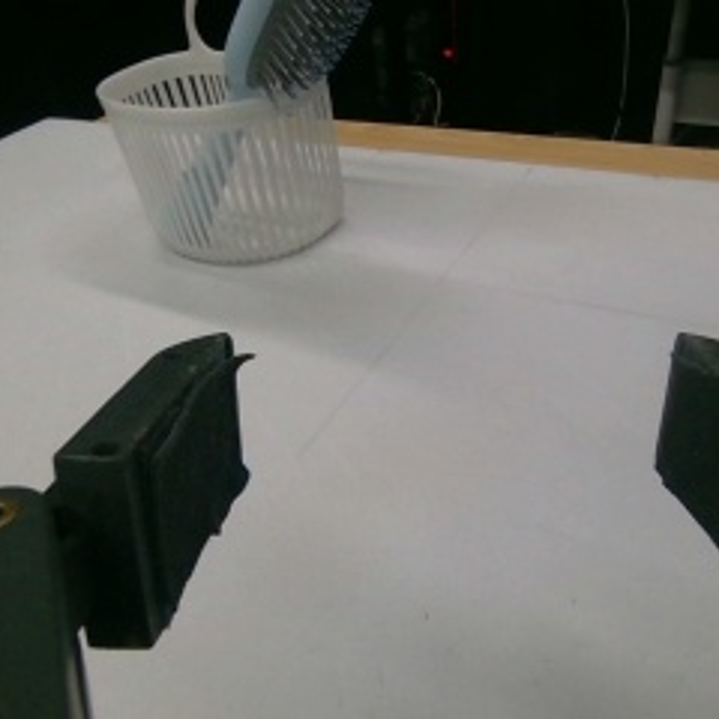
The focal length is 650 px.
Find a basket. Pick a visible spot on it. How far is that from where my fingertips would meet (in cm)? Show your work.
Where the fingertips would meet: at (448, 397), depth ≈ 11.2 cm
Basket: at (232, 163), depth ≈ 33.5 cm
Forward = object depth − fingertip depth = 33.5 − 11.2 = 22.3 cm
Right of the fingertips ≈ -9.4 cm
Down from the fingertips ≈ -10.7 cm
Distance = √(forward² + right² + down²) = √(22.3² + (-9.4)² + (-10.7)²) = 26.5 cm
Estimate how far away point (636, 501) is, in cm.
22.4
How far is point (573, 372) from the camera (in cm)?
27.7
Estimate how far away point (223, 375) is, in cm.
9.0
